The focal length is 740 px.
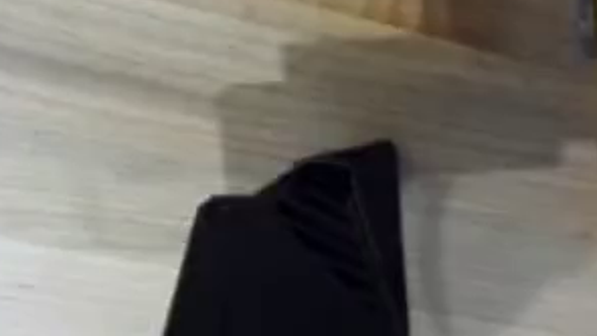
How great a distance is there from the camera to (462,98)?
19.6 centimetres

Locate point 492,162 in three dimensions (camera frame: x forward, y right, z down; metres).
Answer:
(0.208, 0.056, -0.001)

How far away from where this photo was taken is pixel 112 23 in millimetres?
184

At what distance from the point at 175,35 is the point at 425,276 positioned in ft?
0.352

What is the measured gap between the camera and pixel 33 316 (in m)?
0.237

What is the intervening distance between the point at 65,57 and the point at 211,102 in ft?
0.122

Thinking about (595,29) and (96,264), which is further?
(96,264)

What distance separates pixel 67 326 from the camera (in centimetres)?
23.9

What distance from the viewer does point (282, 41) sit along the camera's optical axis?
7.34 inches

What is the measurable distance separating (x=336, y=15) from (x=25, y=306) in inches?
5.18

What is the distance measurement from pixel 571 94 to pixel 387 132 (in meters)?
0.052

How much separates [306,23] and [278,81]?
18 mm

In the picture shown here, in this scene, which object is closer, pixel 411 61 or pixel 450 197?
pixel 411 61

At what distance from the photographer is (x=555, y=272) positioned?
0.231 meters

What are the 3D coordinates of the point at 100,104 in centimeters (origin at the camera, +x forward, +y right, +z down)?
(19.6, -5.1, -1.7)

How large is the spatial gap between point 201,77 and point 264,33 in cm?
2.1

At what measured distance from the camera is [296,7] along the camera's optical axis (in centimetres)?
18.1

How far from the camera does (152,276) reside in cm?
22.9

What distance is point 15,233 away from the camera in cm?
21.9

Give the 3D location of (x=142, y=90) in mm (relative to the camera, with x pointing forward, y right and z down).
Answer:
(194, -40, -20)
